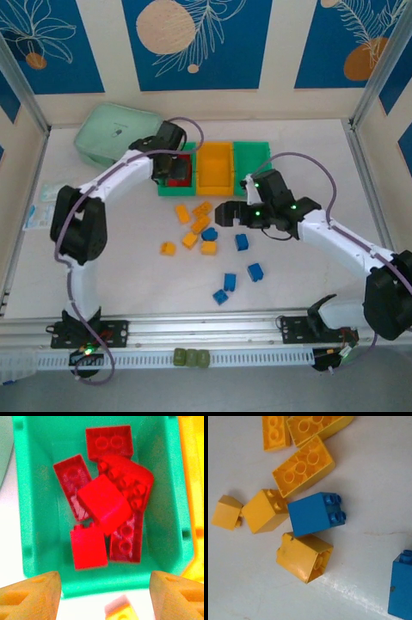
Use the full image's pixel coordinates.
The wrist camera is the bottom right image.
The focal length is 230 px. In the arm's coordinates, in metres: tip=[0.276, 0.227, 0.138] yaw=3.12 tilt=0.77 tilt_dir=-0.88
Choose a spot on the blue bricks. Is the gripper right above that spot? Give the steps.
Blue bricks: pixel (316, 514)
Spot straight below the gripper: (378, 536)
Error right in the picture ≈ -0.043 m
Error up in the picture ≈ 0.019 m
Picture right, in the arm's axes = (cos(yaw), sin(yaw)) = (cos(3.12), sin(3.12)) = (-1.000, 0.022)
Picture up, in the arm's axes = (-sin(yaw), cos(yaw)) = (-0.022, -1.000)
Move = error right · picture right + error up · picture up = -0.043 · (-1.000, 0.022) + 0.019 · (-0.022, -1.000) = (0.043, -0.020) m
New position = tip + move = (0.276, 0.227) + (0.043, -0.020) = (0.319, 0.207) m
Distance to move = √(0.043² + (-0.020)²) = 0.047 m
Lined up (within 0.02 m)? 0.047 ≥ 0.02, so no
